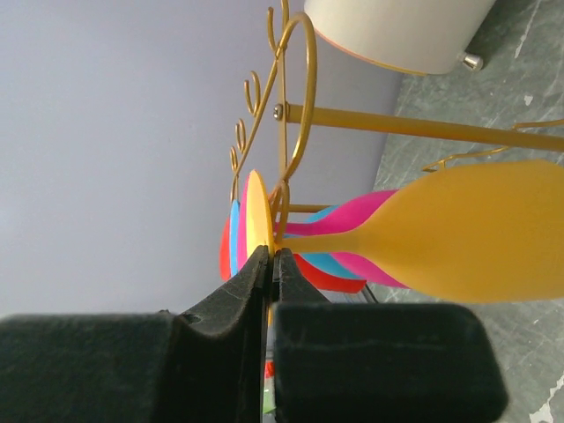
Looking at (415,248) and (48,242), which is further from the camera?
(48,242)

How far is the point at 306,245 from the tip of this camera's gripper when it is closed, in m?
0.03

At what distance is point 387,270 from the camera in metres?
0.18

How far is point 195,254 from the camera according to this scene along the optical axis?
81.8 cm

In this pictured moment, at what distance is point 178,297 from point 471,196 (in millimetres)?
812

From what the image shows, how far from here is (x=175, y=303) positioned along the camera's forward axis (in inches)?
33.98

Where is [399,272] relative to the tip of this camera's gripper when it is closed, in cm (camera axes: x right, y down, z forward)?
(5.9, 1.6, 2.6)

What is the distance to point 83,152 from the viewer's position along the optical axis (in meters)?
0.68

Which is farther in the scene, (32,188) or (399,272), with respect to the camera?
(32,188)

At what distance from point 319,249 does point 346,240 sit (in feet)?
0.05

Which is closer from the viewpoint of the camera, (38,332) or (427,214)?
(38,332)

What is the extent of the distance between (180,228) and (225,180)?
15.3cm

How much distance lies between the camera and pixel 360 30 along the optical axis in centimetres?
42.1

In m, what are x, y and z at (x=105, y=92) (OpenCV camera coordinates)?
(-0.344, -0.219, 0.644)

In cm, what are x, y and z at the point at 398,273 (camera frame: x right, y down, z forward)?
(5.6, 3.3, 17.7)

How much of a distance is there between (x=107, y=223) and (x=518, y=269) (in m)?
0.77

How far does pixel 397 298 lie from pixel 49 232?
2.397 feet

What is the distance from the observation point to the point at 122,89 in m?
0.65

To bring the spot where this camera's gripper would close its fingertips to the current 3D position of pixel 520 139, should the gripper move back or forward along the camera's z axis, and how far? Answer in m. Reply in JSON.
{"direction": "forward", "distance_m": 0.075}

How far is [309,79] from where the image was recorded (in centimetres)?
14.2

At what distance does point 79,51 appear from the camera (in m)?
0.61

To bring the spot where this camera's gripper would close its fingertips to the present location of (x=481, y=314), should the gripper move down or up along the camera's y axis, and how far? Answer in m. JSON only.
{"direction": "down", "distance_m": 0.123}

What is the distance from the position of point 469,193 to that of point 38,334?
0.576 feet

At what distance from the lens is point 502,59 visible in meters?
0.46

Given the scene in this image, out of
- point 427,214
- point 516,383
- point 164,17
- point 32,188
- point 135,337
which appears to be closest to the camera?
point 135,337

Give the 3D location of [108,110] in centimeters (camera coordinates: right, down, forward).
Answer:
(-34.4, -18.8, 65.8)

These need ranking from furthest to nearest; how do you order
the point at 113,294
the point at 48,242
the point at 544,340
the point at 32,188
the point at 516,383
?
the point at 113,294 > the point at 48,242 > the point at 32,188 > the point at 516,383 > the point at 544,340
